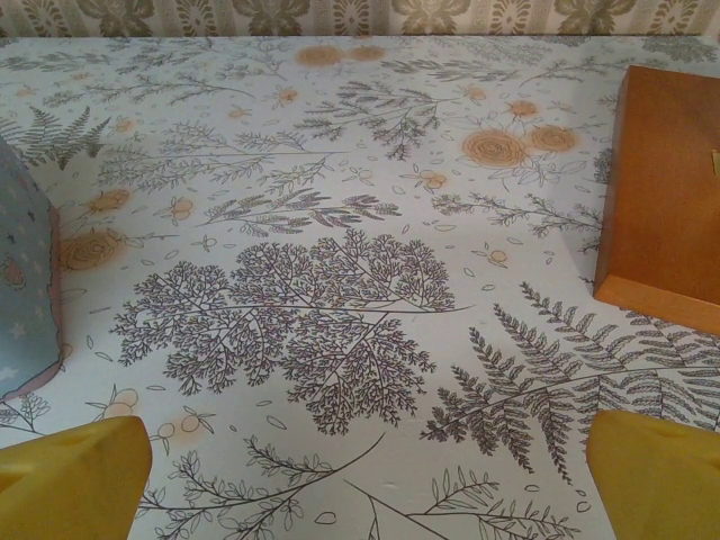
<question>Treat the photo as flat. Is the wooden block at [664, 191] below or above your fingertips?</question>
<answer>above</answer>
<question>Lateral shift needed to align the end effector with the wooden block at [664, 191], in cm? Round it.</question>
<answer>16 centimeters right</answer>
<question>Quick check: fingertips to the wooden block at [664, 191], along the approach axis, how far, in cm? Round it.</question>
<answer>~15 centimeters</answer>
